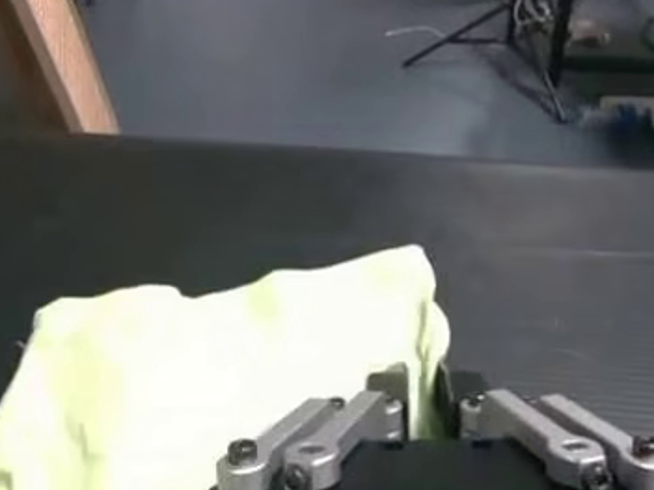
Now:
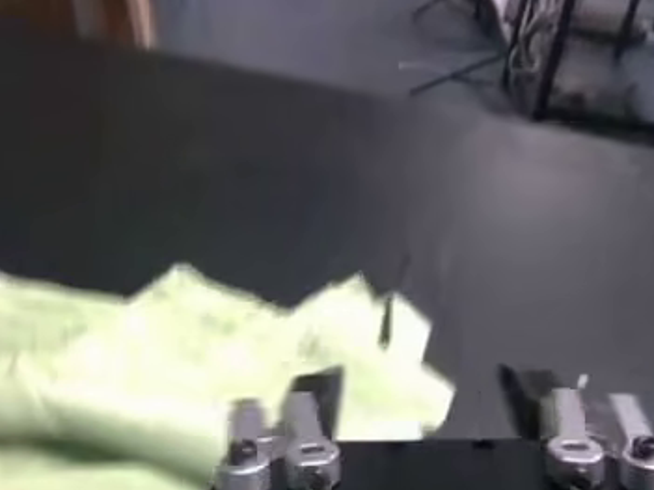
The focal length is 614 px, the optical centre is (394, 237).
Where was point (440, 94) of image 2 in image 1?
[438, 61]
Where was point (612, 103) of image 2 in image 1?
[630, 43]
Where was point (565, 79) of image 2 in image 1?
[576, 22]
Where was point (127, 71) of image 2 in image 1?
out of view
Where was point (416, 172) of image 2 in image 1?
[513, 362]
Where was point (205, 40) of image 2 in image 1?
[166, 38]
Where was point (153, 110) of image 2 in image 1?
out of view
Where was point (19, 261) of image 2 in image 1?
out of view
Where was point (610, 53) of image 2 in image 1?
out of view
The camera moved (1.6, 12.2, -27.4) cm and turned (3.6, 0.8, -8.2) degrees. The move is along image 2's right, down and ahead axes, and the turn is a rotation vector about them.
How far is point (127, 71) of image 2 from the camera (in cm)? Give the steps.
Match in image 1: out of view, so can't triangulate
Depth by eye ≈ 58.7 cm
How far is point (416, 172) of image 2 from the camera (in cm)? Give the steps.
Match in image 1: (513, 362)
Lens distortion: small
Corrected for the turn = (513, 362) rotated by (-3.6, -0.8, 8.2) degrees = (484, 418)
Shift in y = 418 − 172 = 246 px
Pixels from centre = 418 − 237 = 181 px
Depth = (focal length × move down − pixels from centre × move ahead) / shift = (614 × 12.2 − 181 × (-27.4)) / 246 = (7490.8 − (-4959.4)) / 246 = 12450.2 / 246 = 50.6 cm
